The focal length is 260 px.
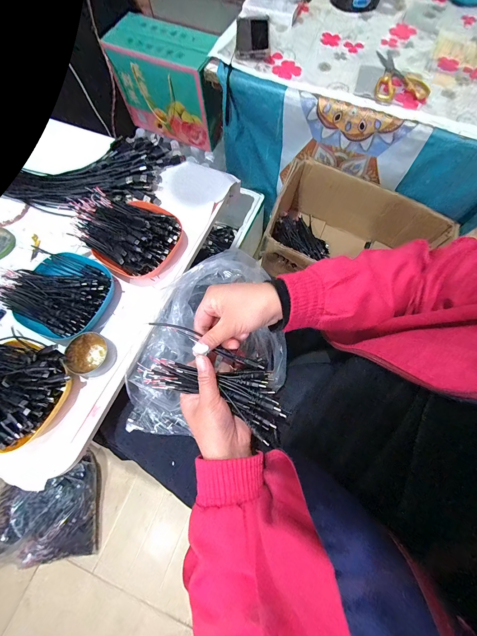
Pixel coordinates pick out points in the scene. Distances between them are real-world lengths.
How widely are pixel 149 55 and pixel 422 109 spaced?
71.1 centimetres

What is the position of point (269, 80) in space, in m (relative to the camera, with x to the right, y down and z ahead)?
(0.071, -0.522, 0.594)

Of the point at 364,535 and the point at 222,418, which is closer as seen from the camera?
the point at 364,535

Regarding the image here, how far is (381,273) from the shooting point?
30.7 centimetres

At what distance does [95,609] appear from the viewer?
705 mm

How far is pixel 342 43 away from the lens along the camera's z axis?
634 millimetres

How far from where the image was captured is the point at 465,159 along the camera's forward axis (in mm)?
540

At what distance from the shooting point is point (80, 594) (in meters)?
0.714

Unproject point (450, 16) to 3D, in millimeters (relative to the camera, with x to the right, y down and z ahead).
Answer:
(510, -718, 627)

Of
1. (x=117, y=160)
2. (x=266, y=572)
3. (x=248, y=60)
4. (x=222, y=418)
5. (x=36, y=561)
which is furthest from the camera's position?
(x=36, y=561)

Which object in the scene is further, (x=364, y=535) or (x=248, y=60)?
(x=248, y=60)

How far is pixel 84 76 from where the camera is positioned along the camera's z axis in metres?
0.785

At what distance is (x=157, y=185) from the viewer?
0.529 m

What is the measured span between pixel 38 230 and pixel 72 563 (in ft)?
2.865

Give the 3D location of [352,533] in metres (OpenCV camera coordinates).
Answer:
(0.072, 0.135, 0.156)

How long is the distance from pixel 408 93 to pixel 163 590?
139.0 centimetres

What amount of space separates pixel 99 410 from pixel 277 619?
32.2 cm

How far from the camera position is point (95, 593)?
2.353 feet

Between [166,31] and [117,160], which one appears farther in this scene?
[166,31]

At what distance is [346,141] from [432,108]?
17.4 cm

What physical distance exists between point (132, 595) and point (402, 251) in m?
1.069

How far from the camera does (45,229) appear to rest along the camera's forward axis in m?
0.513

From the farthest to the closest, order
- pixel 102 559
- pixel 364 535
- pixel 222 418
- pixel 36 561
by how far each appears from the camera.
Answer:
pixel 102 559, pixel 36 561, pixel 222 418, pixel 364 535
